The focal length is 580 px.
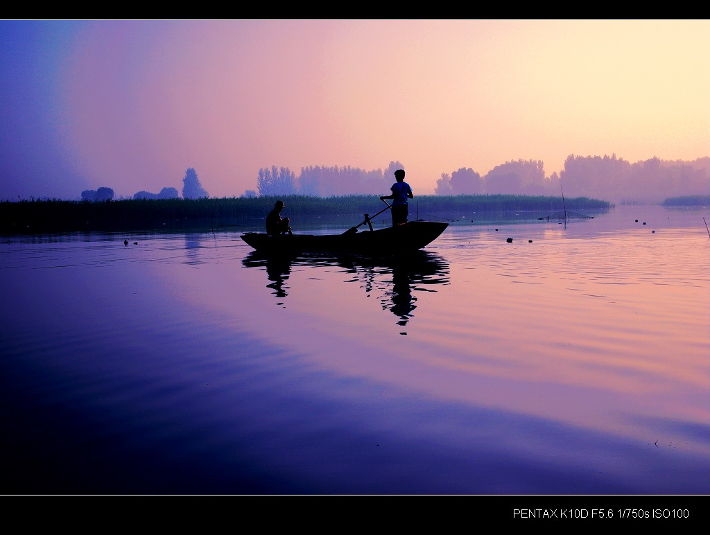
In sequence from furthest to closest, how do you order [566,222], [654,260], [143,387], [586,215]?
[586,215], [566,222], [654,260], [143,387]

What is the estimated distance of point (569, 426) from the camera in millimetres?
4812

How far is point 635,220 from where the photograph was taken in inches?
1988

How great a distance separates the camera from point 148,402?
5.66 m

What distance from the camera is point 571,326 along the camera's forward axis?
8695mm

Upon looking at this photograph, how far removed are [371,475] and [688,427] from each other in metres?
2.73

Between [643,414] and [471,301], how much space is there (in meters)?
6.09

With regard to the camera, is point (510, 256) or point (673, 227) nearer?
point (510, 256)

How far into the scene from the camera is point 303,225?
52625 mm

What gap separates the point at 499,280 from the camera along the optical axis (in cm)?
1411

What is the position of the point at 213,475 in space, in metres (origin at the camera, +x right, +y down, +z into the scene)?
(-0.99, 1.46, 4.09)

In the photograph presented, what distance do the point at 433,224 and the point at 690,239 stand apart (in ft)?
44.9

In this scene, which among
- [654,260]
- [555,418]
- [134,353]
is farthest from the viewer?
[654,260]

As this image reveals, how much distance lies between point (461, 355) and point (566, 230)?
3192 cm

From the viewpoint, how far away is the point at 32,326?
9758 millimetres

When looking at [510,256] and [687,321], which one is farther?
[510,256]

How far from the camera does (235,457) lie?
14.3 feet

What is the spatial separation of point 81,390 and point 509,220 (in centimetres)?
5681

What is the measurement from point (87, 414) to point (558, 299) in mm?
8596

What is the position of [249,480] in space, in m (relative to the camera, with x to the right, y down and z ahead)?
(-0.73, 1.47, 4.02)

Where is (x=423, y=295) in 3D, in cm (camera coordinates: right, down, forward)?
(141, 58, 1189)

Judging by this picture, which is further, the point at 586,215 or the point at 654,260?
the point at 586,215

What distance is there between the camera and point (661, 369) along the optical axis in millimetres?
6445
